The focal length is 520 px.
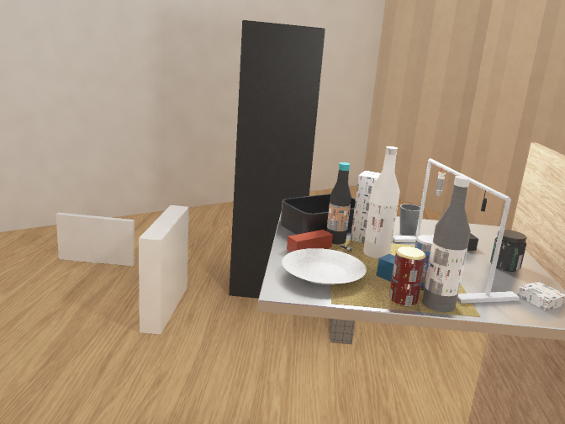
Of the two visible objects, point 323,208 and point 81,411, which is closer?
point 323,208

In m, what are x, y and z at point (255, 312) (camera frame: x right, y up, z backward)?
(-0.153, -0.568, -2.933)

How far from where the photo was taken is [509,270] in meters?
1.376

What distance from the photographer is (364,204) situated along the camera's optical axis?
4.829ft

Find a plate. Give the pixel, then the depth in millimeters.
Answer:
[324, 266], 1316 millimeters

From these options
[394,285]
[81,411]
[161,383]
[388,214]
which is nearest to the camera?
[394,285]

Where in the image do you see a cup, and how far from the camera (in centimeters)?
[409, 219], 157.1 centimeters

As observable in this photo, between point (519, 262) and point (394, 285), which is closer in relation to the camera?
point (394, 285)

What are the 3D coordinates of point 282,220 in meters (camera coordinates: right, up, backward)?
(-0.001, -0.027, -1.594)

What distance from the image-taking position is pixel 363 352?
2.619m

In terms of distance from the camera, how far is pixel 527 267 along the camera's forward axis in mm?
1416

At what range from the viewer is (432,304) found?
1136mm

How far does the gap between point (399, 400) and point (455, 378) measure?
362mm

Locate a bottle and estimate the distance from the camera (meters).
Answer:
(340, 206), 1.444 meters

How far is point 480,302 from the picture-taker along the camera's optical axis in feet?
3.891

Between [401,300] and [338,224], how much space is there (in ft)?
1.237

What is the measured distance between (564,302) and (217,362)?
1.676 m

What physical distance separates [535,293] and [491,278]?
4.85 inches

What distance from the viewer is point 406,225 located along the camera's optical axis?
5.194ft

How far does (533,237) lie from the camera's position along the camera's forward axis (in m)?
1.590
